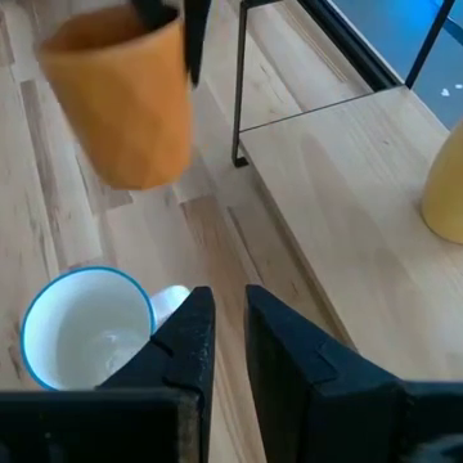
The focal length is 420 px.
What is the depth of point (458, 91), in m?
1.666
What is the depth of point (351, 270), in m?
0.341
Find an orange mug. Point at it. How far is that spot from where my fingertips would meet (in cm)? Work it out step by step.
Where the fingertips would meet: pixel (230, 303), depth ≈ 10.9 cm
Orange mug: pixel (112, 63), depth ≈ 21.7 cm
Forward = object depth - fingertip depth = 21.7 - 10.9 = 10.8 cm
Right of the fingertips ≈ -5.1 cm
Down from the fingertips ≈ -10.7 cm
Total distance = √(forward² + right² + down²) = √(10.8² + (-5.1)² + (-10.7)²) = 16.0 cm
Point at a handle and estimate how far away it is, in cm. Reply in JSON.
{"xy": [166, 301], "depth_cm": 28.2}
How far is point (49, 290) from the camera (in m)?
0.276
